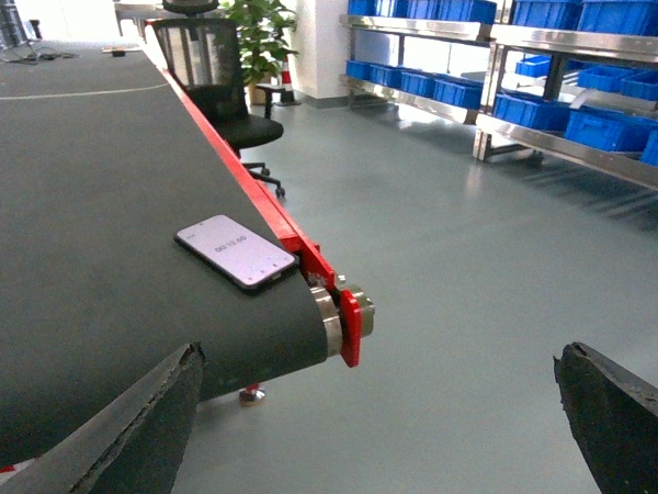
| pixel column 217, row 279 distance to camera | 0.517 m. |
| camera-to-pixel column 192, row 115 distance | 1.185 m. |
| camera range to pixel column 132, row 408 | 0.076 m. |
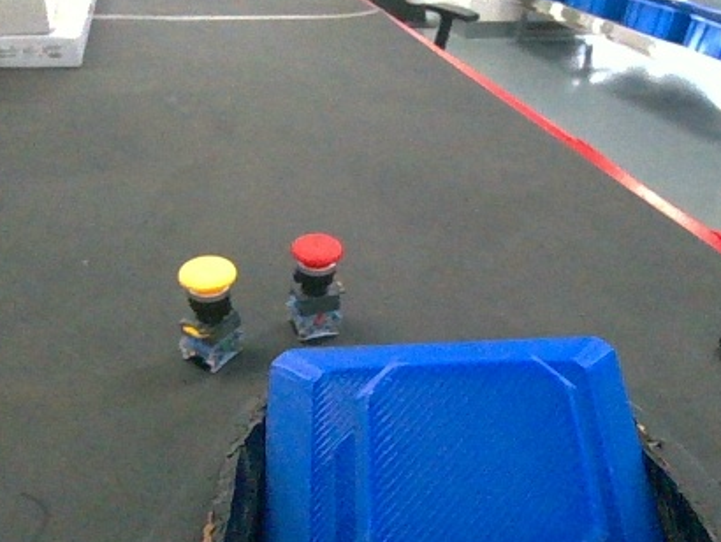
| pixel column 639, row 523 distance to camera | 0.079 m. |
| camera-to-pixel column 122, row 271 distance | 0.635 m. |
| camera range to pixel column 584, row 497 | 0.076 m. |
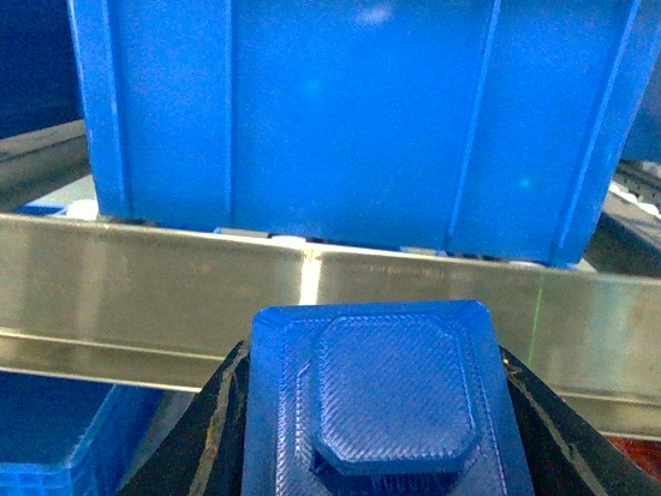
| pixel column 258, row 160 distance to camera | 0.288 m. |
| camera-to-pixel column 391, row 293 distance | 0.247 m. |
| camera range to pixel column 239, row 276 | 0.260 m. |
